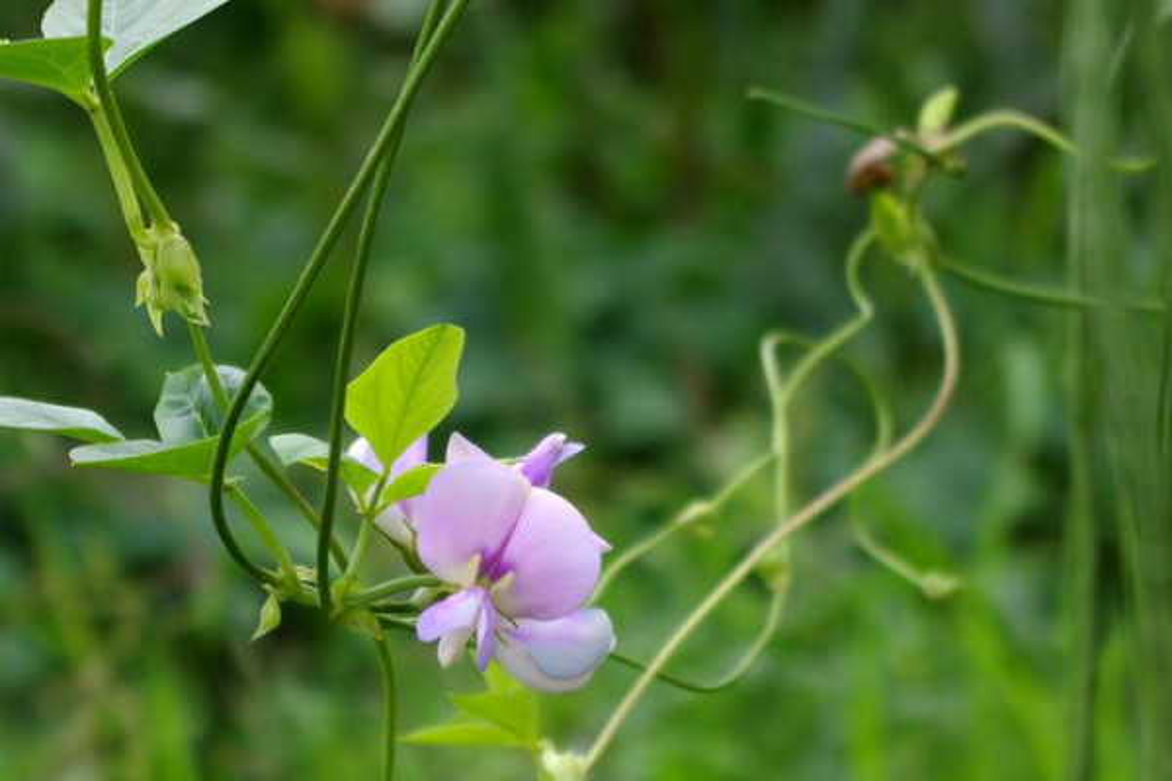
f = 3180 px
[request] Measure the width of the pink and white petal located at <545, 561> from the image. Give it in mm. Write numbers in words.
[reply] Sixteen millimetres
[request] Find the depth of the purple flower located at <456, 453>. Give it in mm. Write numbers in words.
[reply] Four hundred thirty-one millimetres
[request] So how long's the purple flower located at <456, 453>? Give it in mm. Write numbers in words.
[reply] Twenty-nine millimetres
